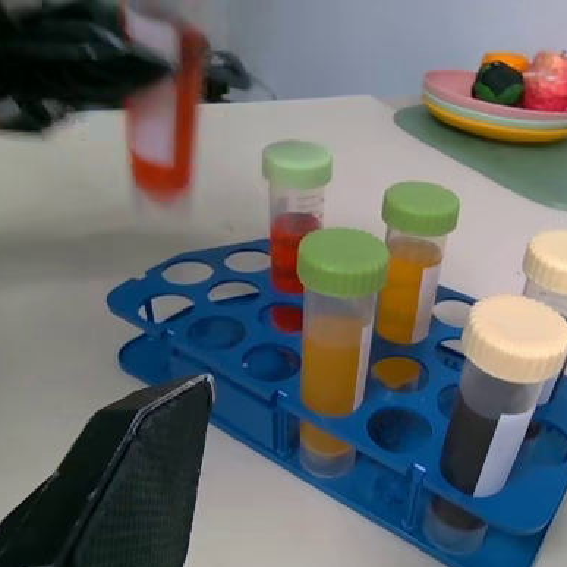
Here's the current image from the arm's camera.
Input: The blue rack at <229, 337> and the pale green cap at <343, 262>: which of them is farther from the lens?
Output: the blue rack
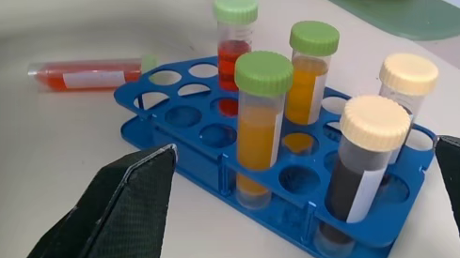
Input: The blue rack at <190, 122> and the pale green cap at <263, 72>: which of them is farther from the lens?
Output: the blue rack
